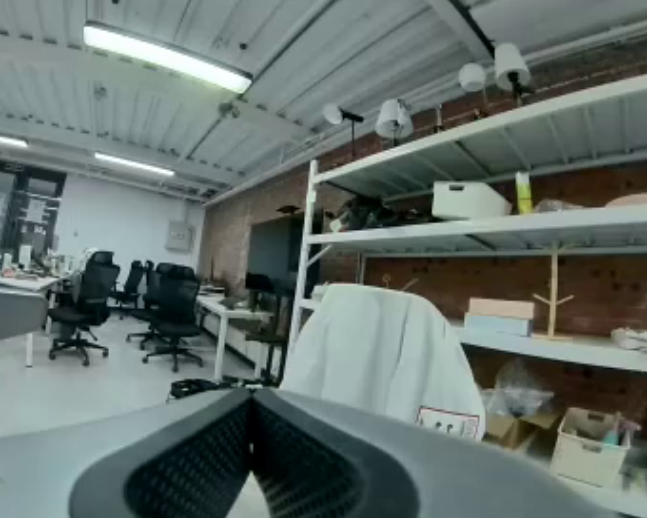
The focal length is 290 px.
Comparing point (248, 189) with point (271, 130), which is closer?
point (271, 130)

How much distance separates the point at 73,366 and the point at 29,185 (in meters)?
3.948

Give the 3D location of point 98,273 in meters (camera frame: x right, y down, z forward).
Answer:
(-2.297, 0.169, 2.370)

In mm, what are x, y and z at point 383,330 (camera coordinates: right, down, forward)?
(117, 136, 556)

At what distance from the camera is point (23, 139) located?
7.419ft

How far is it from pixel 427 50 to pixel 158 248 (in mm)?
5277

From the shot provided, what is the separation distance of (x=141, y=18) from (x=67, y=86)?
58.66 inches

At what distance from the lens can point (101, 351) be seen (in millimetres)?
2497

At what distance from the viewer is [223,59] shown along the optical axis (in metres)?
1.944

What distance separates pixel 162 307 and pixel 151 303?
0.520m

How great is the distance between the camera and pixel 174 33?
158.8cm

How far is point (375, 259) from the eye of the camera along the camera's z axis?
7.342 feet

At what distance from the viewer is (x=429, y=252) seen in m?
1.890

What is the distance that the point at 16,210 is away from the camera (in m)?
3.177

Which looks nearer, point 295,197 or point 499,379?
point 499,379

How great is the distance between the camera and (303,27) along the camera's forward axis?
168.7 centimetres

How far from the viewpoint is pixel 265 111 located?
2737 millimetres

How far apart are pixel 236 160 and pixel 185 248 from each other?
6.864ft

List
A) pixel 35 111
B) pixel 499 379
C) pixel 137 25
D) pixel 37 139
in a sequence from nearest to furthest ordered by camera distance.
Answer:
pixel 499 379 → pixel 137 25 → pixel 35 111 → pixel 37 139

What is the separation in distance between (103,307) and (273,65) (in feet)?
9.182

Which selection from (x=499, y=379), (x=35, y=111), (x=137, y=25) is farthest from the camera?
(x=35, y=111)

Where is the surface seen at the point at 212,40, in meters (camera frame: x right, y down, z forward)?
(-0.760, -1.663, 1.724)

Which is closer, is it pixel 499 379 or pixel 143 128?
pixel 499 379
